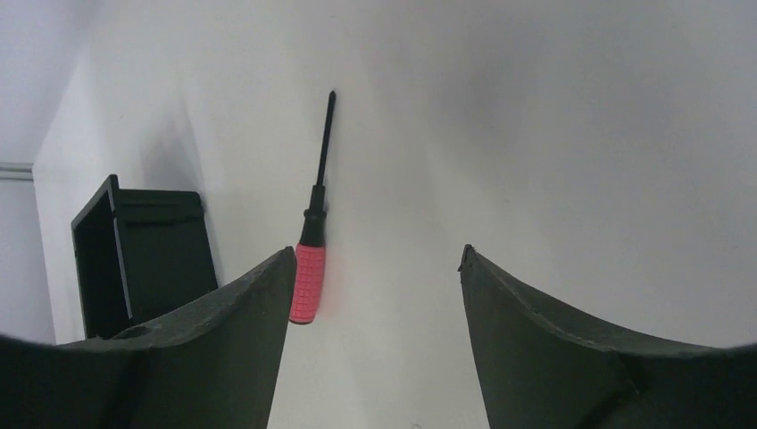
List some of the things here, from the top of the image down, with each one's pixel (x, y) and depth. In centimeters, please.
red and black screwdriver: [310, 251], 25.5 cm
black plastic box: [142, 256], 30.8 cm

